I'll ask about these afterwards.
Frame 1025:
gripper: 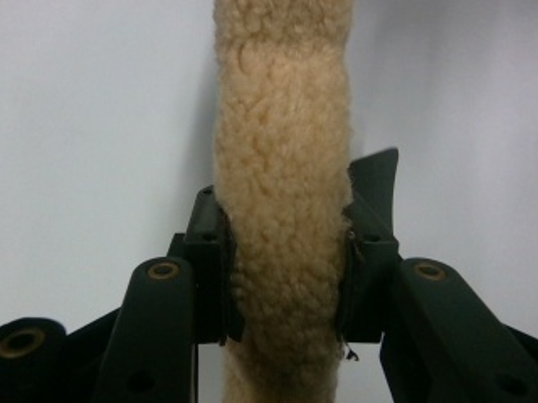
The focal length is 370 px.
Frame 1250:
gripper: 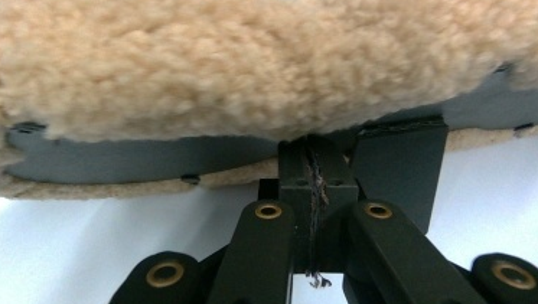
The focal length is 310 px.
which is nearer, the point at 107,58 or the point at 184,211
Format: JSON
{"result": "point at 107,58"}
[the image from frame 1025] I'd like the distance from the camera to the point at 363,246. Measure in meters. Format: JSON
{"result_m": 0.079}
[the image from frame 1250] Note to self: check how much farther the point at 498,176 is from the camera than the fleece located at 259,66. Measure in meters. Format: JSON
{"result_m": 0.094}
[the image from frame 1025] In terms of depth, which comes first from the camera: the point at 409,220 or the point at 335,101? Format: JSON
{"result": "point at 335,101"}
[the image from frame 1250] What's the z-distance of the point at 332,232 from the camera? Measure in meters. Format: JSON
{"result_m": 0.080}
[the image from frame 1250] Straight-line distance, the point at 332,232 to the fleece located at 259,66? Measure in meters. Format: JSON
{"result_m": 0.045}
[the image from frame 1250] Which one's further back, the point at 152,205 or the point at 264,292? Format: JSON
{"result": "point at 152,205"}
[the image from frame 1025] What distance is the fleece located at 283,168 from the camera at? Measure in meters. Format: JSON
{"result_m": 0.082}
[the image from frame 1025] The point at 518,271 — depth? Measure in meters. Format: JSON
{"result_m": 0.200}
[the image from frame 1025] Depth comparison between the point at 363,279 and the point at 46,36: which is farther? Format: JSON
{"result": "point at 46,36"}
